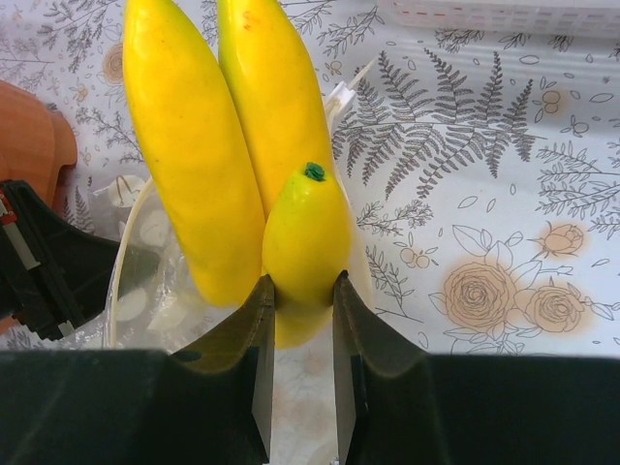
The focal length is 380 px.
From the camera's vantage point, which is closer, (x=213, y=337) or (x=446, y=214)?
(x=213, y=337)

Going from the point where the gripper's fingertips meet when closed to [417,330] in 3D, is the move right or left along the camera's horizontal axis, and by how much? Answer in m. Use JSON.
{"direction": "right", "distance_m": 0.070}

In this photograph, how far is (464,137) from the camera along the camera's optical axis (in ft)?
0.782

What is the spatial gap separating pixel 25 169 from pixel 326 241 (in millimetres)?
321

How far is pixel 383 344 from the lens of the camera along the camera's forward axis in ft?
0.272

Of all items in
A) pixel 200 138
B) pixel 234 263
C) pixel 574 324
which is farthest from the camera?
pixel 574 324

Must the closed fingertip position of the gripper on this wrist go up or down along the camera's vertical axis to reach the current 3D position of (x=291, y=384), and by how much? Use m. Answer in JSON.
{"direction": "down", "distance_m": 0.087}

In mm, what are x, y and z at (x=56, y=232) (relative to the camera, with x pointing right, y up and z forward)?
(-163, 2, 242)

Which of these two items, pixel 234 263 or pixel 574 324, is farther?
pixel 574 324

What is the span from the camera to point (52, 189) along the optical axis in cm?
35.3

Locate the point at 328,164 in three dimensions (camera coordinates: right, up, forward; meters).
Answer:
(0.007, 0.027, 0.141)

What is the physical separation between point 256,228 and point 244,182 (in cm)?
1.8

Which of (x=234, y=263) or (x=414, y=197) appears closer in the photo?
(x=234, y=263)

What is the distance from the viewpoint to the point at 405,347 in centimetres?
8.2

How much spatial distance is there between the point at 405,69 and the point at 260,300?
0.681ft

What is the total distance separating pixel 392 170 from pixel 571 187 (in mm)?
103

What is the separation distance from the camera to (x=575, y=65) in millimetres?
218

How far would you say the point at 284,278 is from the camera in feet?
0.434

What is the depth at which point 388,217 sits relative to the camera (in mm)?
254

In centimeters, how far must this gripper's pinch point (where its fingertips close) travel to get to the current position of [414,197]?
12.9

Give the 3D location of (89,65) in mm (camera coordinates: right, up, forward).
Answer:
(-217, 169, 370)

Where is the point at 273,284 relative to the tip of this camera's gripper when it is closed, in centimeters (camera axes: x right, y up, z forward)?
(-1.2, 0.2, -1.3)

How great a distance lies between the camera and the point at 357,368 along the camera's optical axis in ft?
0.249

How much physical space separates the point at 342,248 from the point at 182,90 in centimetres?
7.0

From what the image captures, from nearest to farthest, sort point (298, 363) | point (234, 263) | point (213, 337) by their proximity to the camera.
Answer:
point (213, 337), point (234, 263), point (298, 363)

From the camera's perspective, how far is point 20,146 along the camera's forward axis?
0.315 m

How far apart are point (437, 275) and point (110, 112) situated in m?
0.324
